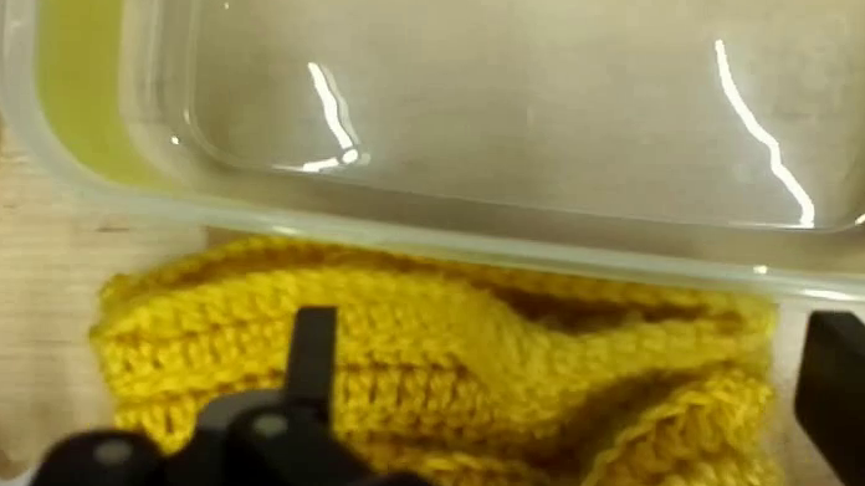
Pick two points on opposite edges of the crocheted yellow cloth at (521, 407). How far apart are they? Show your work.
Physical span ≈ 16.4 cm
Opposite edges: (98, 356), (759, 437)
Span in the image = √((759 - 98)² + (437 - 356)²) = 666 px
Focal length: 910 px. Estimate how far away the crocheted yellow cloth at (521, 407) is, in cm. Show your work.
Depth = focal length · physical span / span in the image = 910 · 16.4 / 666 = 22.4 cm
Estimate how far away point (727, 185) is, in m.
0.25
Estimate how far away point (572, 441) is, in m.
0.22
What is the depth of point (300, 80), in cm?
25.9
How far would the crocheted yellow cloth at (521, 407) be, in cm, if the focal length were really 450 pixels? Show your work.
Depth = focal length · physical span / span in the image = 450 · 16.4 / 666 = 11.1 cm
